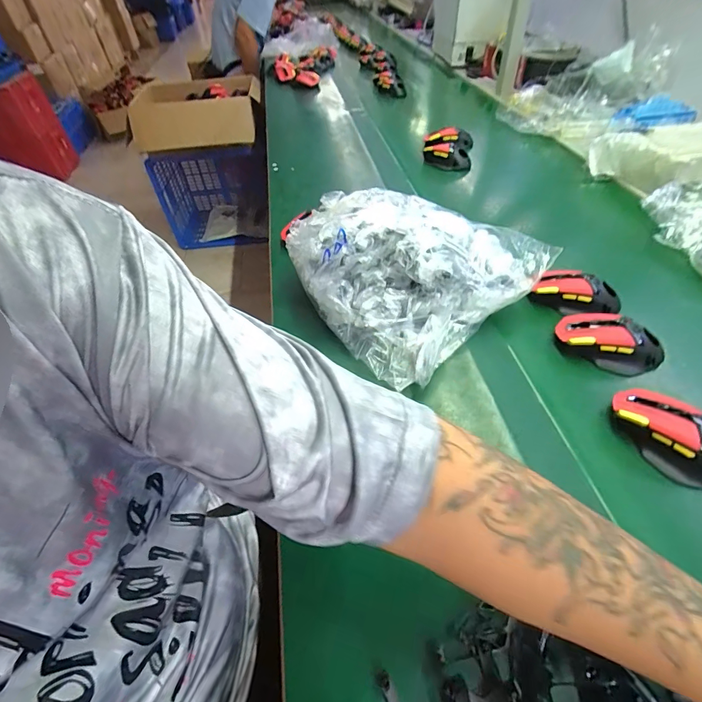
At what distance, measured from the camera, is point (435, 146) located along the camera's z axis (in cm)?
82.4

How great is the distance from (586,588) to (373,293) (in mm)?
360

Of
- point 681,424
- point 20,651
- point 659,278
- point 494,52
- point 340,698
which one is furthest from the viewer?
point 494,52

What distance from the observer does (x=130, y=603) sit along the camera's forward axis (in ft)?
0.87

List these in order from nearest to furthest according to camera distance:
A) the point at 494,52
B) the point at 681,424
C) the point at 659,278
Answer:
the point at 681,424, the point at 659,278, the point at 494,52

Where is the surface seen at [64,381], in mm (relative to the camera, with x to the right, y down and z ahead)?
(-129, 14, 171)

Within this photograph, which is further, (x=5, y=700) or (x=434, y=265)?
(x=434, y=265)

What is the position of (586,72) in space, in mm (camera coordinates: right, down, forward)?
(554, -656, 893)

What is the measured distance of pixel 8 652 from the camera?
187 millimetres

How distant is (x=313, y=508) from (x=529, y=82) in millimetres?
1099

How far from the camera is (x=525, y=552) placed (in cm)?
19.8

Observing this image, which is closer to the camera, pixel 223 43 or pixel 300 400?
pixel 300 400

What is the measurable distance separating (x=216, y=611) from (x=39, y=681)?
139mm

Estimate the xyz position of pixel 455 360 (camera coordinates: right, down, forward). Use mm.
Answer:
(129, 11, 468)

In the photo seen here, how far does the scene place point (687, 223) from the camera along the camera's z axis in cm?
55.6

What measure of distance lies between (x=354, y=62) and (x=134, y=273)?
166.7 centimetres

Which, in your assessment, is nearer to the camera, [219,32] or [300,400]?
[300,400]

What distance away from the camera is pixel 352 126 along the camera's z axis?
1.12m

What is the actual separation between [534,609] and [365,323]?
1.099 feet

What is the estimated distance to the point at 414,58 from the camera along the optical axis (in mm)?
1486

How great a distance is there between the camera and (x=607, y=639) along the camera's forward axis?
19.9 cm

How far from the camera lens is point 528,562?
0.20 metres

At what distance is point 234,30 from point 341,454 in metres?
2.04
